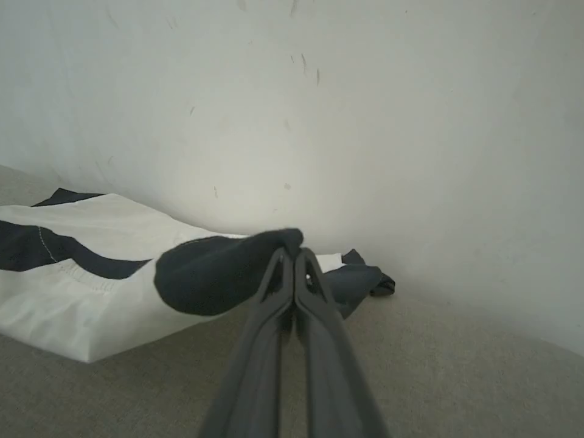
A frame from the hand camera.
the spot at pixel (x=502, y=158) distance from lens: 0.319 m
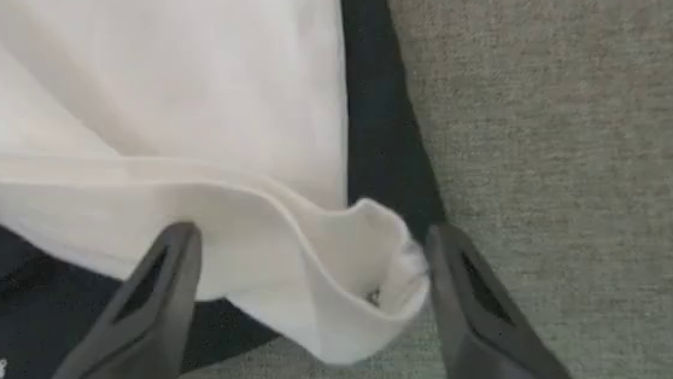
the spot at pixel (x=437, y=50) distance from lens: 0.137 m
